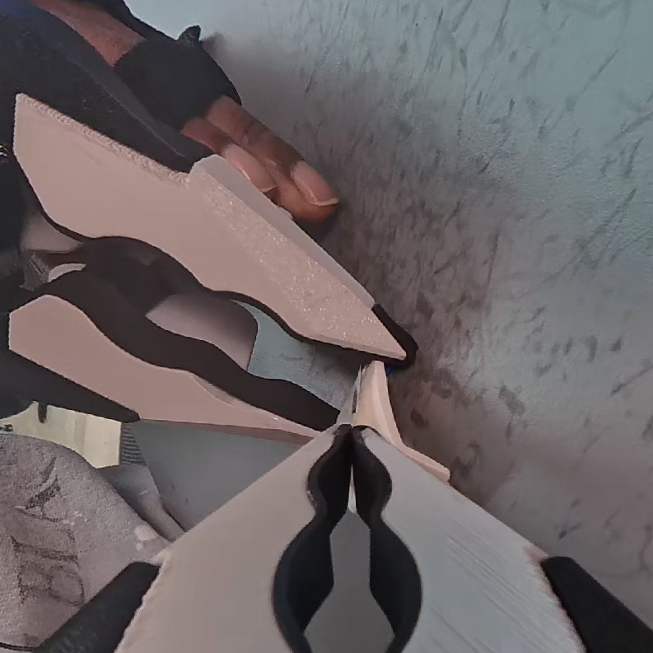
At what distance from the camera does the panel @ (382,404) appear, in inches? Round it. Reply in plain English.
The panel @ (382,404) has a depth from the camera of 6 in.
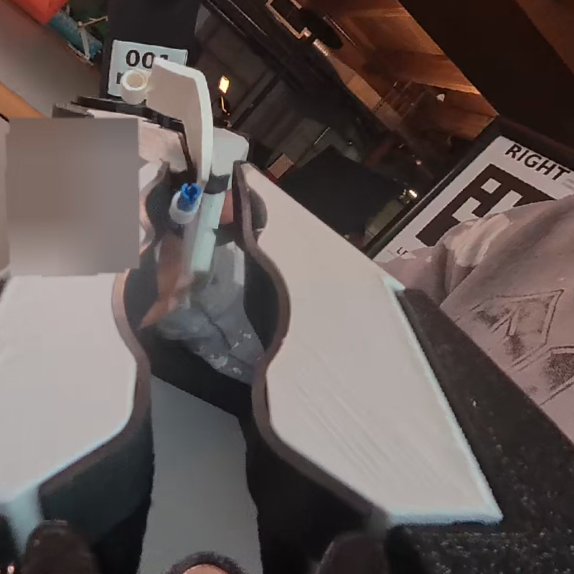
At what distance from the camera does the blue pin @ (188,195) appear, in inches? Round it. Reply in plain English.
The blue pin @ (188,195) has a depth from the camera of 6 in.
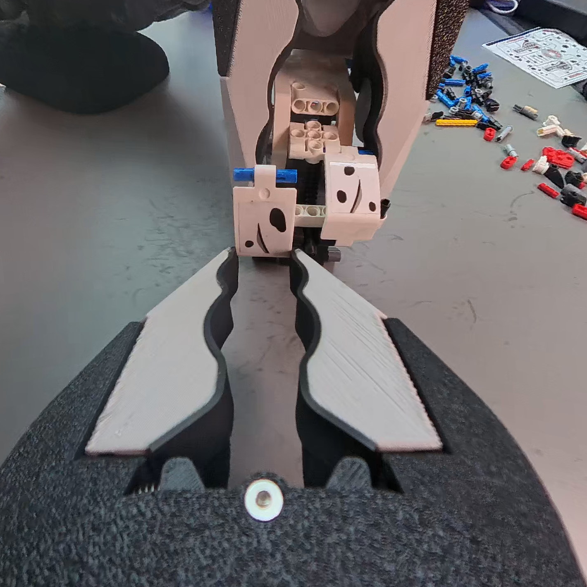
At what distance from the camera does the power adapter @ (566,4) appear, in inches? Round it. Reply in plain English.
The power adapter @ (566,4) has a depth from the camera of 18 in.
